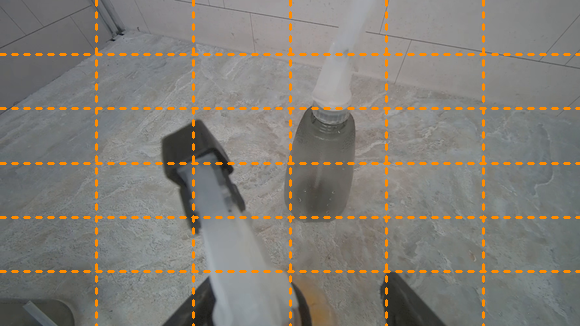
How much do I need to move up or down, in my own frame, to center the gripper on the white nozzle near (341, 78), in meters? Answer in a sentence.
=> That's 0.066 meters up, gripper frame.
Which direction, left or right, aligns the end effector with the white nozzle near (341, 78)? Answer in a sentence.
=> That's right.
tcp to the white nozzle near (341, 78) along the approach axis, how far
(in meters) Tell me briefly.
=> Around 0.093 meters forward.
